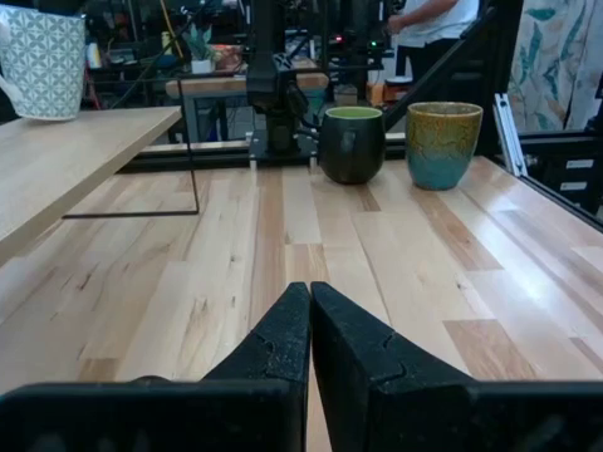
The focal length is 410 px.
1. How far is the spot at <44, 63> from where the picture was taken (cm)? Just the number.
41.5
2. the spot at <64, 138> further than 64 cm from cam
No.
3. Order the spot at <3, 215> and the spot at <233, 86> by distance to the camera: which is closest?
spot at <3, 215>
4. From the camera's point of view, which is nearer: the spot at <37, 269> or the spot at <592, 330>?
spot at <592, 330>
5. Depth to the spot at <11, 141>, please. In cm, please. Just the number.
38.4
6. Taking depth into account, what's the distance between the spot at <64, 138> and the spot at <11, 141> (cm)? Just the number.
5.6
7. Taking depth into account, what's the distance between the spot at <233, 86> and the spot at <37, 269> (cm)? Just the number.
177.3
